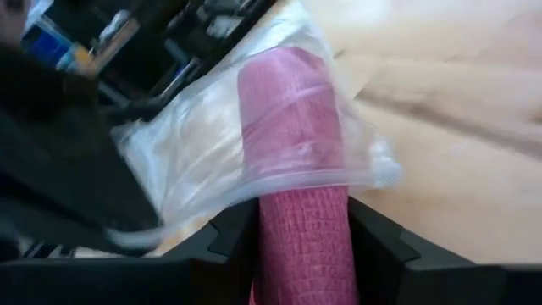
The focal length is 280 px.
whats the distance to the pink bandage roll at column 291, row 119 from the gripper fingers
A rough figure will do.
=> Something like 4 cm.
